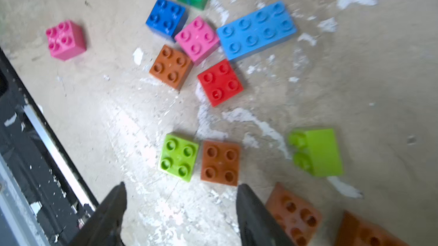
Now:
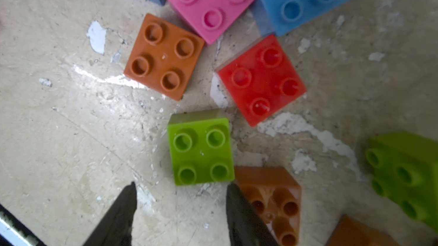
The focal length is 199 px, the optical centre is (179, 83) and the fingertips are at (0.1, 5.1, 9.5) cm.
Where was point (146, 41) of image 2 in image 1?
[162, 56]
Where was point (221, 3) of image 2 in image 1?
[200, 41]
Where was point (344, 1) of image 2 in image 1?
[262, 45]
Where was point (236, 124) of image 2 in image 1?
[209, 112]
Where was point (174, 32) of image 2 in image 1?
[176, 53]
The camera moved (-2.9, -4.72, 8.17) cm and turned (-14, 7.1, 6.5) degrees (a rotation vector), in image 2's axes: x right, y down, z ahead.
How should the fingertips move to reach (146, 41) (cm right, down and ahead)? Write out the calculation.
In image 1: (162, 56)
Lens distortion: small
With the camera's turn undone = (162, 56) rotated by (14, -7.1, -6.5) degrees = (129, 6)
Shift in y = 6 - 41 = -35 px
Pixels from centre = 6 - 83 = -77 px
Depth = (focal length * move down - pixels from centre * move ahead) / shift = (199 * (-4.72) - (-77) * 8.17) / (-35) = (-939.28 - (-629.09)) / (-35) = -310.19 / (-35) = 8.9 cm
Right of the camera: about -1.5 cm
Down from the camera: about -1.7 cm
From the fingertips = (right, down, depth) - fingertips = (-1.5, -1.7, 8.9) - (0.1, 5.1, 9.5) = (-1.6, -6.8, -0.6) cm
Would the fingertips close on that exact spot? no
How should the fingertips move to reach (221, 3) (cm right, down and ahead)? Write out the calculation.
In image 1: (200, 41)
Lens distortion: small
With the camera's turn undone = (200, 41) rotated by (14, -7.1, -6.5) degrees = (168, -14)
Shift in x = 168 - 221 = -53 px
Pixels from centre = 168 - 179 = -11 px
Depth = (focal length * move right - pixels from centre * move ahead) / shift = (199 * (-2.9) - (-11) * 8.17) / (-53) = (-577.1 - (-89.87)) / (-53) = -487.23 / (-53) = 9.2 cm
Right of the camera: about 2.0 cm
Down from the camera: about -3.4 cm
From the fingertips = (right, down, depth) - fingertips = (2.0, -3.4, 9.2) - (0.1, 5.1, 9.5) = (1.9, -8.5, -0.3) cm
Would the fingertips close on that exact spot? no
